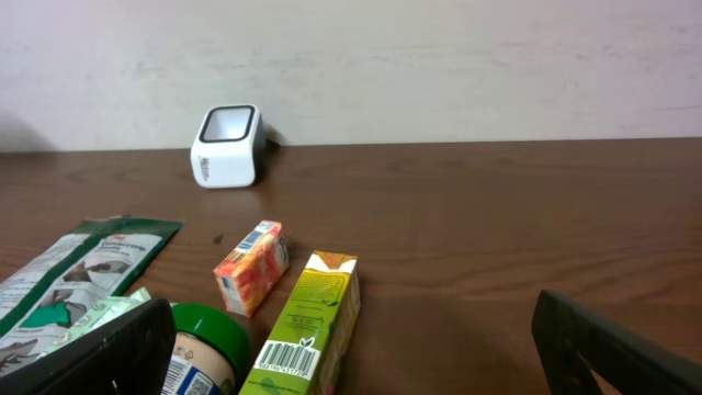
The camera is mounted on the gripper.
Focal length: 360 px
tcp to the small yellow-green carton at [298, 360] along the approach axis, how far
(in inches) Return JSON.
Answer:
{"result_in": 3.0}
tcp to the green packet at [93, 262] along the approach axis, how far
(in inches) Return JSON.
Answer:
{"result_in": 8.8}
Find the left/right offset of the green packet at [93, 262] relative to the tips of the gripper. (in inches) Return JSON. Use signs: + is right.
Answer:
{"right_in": -10.2}
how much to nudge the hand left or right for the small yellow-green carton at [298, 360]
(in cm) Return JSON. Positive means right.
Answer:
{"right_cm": -2.8}
